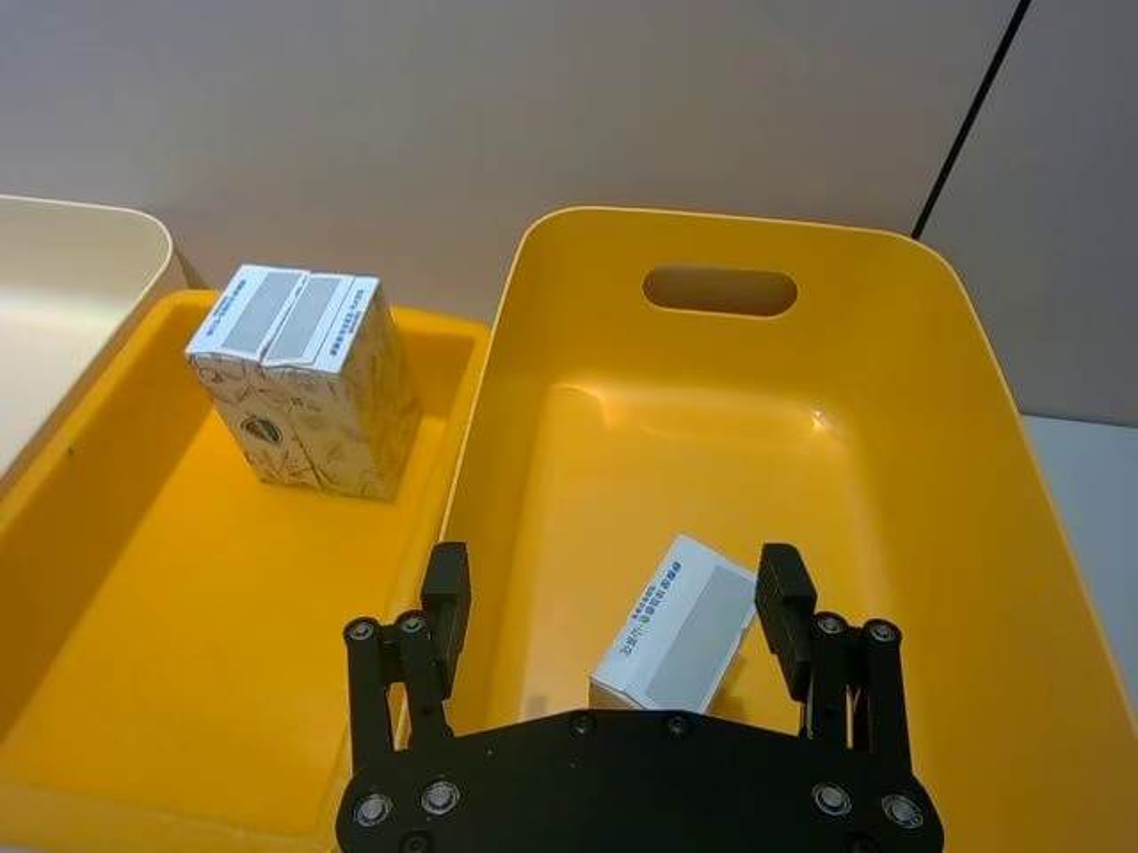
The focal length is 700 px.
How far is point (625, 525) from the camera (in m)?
0.367
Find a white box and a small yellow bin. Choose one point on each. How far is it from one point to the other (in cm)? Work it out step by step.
White box: pixel (333, 363), depth ≈ 28.8 cm
Small yellow bin: pixel (733, 382), depth ≈ 41.2 cm
Gap across the image ≈ 19.3 cm
Depth gap = 41.2 − 28.8 = 12.4 cm
Distance = √(gap across the image² + depth gap²) = √(19.3² + 12.4²) = 22.9 cm
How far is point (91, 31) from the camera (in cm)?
32.1
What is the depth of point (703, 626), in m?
0.223
